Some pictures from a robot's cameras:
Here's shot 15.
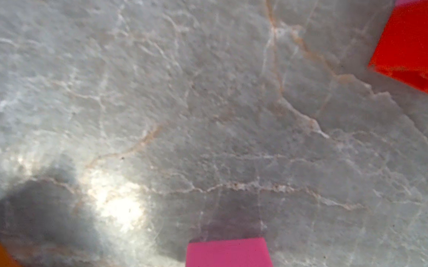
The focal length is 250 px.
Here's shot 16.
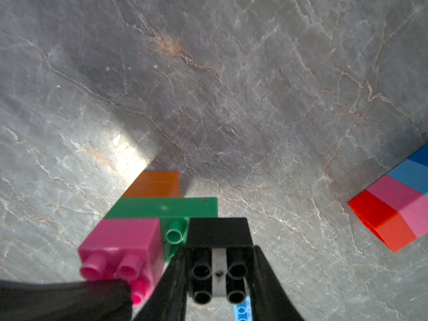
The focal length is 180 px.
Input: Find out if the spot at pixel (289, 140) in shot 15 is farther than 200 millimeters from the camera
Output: nope
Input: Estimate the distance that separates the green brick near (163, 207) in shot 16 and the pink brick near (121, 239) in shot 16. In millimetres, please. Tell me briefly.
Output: It comes to 26 millimeters.
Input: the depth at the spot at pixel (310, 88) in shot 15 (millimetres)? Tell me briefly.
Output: The depth is 88 millimeters.
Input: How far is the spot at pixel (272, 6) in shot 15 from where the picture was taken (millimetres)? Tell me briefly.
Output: The spot at pixel (272, 6) in shot 15 sits about 81 millimeters away.
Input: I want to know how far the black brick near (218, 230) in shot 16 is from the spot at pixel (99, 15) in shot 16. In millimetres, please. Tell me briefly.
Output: Approximately 144 millimeters.
